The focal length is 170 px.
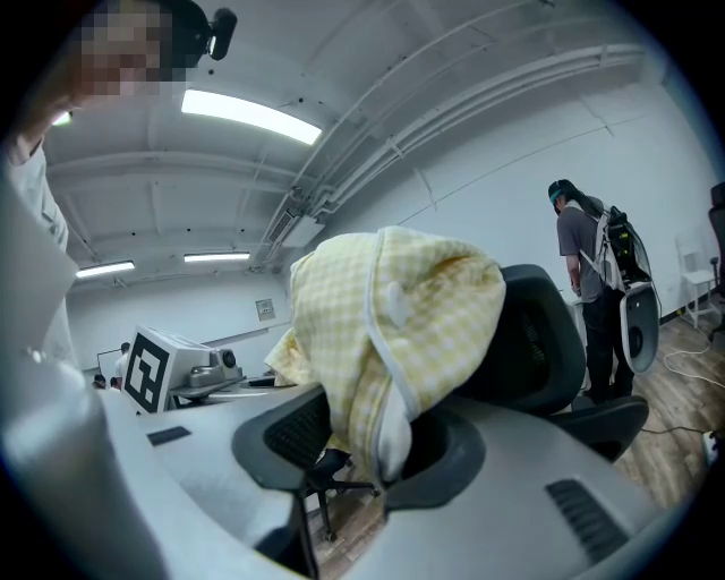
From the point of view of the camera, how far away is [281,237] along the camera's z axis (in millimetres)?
2812

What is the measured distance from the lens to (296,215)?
239.3cm

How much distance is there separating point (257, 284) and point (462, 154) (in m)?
4.81

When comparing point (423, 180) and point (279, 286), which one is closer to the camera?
point (423, 180)

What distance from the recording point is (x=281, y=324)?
13.706 feet

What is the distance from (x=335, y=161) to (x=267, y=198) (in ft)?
4.39

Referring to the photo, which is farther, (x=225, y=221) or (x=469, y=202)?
(x=225, y=221)

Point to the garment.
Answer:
(385, 305)

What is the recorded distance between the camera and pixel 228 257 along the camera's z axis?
99.71 inches

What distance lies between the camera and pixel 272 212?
2.75 metres

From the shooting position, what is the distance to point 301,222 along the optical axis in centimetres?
252.3

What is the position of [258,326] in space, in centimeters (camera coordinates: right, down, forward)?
(-251.6, 78.1, 373.6)

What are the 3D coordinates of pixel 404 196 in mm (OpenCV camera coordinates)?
(552, -1284, 2022)

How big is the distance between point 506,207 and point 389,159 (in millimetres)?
1370

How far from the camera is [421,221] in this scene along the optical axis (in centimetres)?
194.6

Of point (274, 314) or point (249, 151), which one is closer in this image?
point (249, 151)

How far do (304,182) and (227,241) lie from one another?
6.423ft

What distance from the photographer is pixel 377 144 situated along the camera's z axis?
6.428 ft
